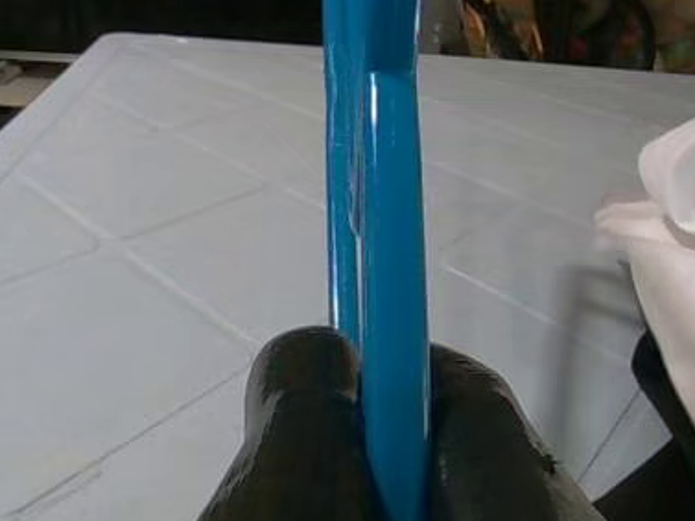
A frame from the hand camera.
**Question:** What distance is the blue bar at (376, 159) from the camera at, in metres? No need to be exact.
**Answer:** 0.08

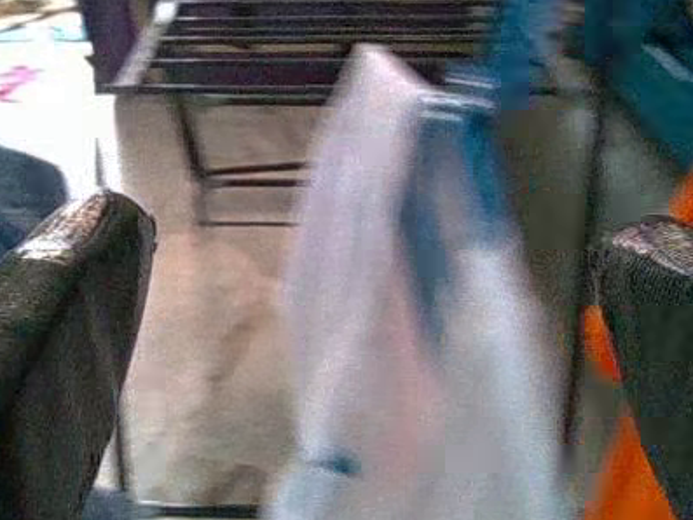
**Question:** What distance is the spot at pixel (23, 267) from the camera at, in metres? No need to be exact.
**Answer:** 0.07

